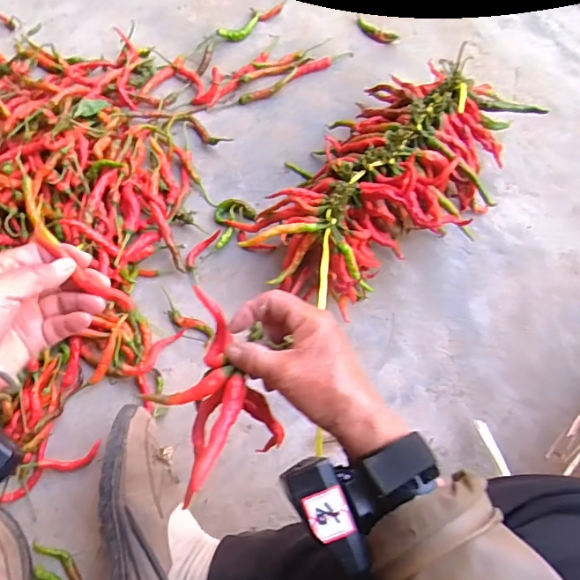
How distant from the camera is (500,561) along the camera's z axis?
26.2cm

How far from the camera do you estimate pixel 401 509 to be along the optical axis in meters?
0.283

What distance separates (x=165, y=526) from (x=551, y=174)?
2.057 feet

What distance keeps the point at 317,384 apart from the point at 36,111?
1.727 feet

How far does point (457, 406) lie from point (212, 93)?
1.699 ft

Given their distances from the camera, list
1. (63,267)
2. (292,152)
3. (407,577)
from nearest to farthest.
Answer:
(407,577), (63,267), (292,152)

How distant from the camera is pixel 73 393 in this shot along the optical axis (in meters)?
0.559

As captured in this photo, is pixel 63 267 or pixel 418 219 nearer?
pixel 63 267

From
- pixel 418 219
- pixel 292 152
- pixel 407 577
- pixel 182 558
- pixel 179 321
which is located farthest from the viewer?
pixel 292 152

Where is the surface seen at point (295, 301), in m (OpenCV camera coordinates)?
(0.004, 0.008, 0.346)

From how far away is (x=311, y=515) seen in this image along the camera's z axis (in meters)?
0.300

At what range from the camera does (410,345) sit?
1.915 feet

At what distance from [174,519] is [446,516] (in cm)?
29.2

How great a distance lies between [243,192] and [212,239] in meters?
0.083

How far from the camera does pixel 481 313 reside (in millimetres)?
596

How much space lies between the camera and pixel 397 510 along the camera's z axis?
0.284 m

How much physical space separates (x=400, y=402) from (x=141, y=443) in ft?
0.926

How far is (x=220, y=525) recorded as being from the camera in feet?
1.704

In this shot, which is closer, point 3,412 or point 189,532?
point 189,532

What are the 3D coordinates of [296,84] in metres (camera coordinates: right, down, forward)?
(0.009, -0.286, 0.688)

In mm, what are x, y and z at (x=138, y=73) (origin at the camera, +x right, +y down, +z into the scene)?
(-211, -303, 691)

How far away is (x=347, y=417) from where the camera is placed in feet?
1.011

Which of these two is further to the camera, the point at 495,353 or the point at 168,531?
the point at 495,353
